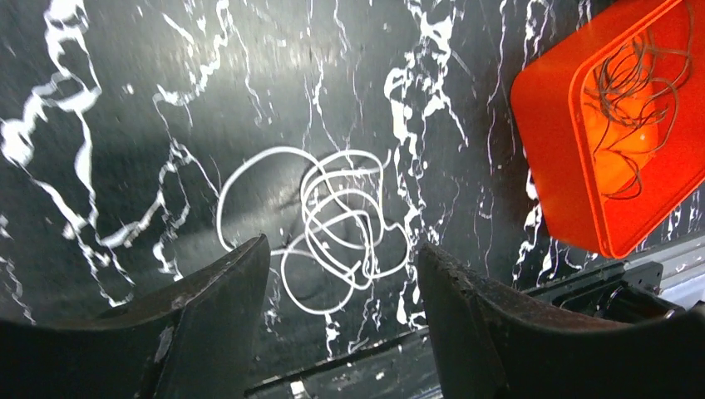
How much more forward travel do the fingers need to be level with the orange tray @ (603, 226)?
Answer:
9.3 cm.
